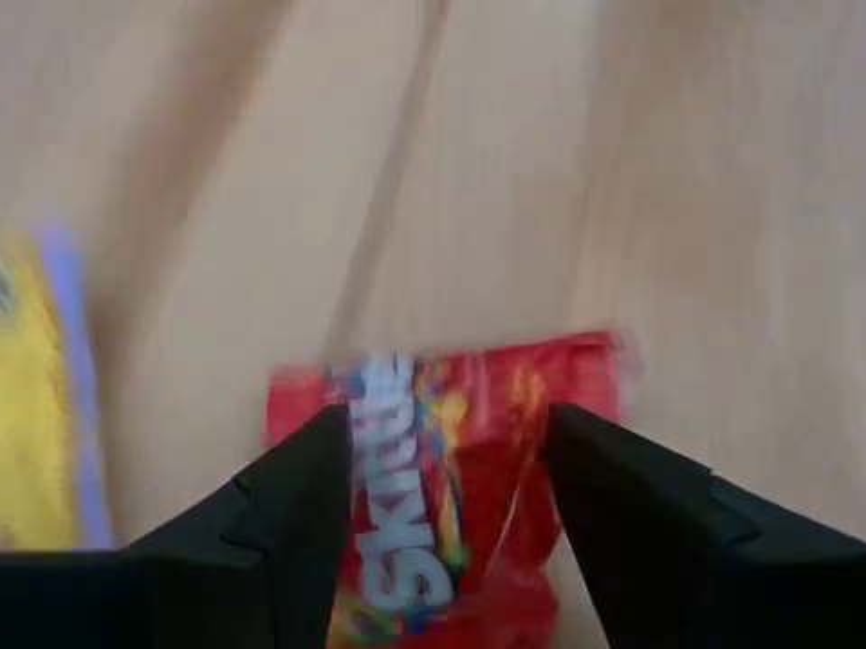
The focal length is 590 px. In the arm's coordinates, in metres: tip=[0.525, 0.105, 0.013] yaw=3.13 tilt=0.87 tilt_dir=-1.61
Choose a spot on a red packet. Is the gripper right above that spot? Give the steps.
Red packet: at (435, 476)
Where the gripper would land: (450, 429)
Offset right in the picture ~ -0.004 m
Offset up in the picture ~ -0.010 m
Picture right, in the arm's axes = (cos(yaw), sin(yaw)) = (cos(3.13), sin(3.13)) = (-1.000, 0.012)
Picture up, in the arm's axes = (-sin(yaw), cos(yaw)) = (-0.012, -1.000)
Move = offset right * picture right + offset up * picture up = -0.004 * (-1.000, 0.012) + (-0.010) * (-0.012, -1.000) = (0.004, 0.010) m
Target = tip + move = (0.525, 0.105) + (0.004, 0.010) = (0.529, 0.115) m
Distance to move = sqrt(0.004**2 + 0.010**2) = 0.011 m
Lined up (within 0.02 m)? 0.011 < 0.02, so yes
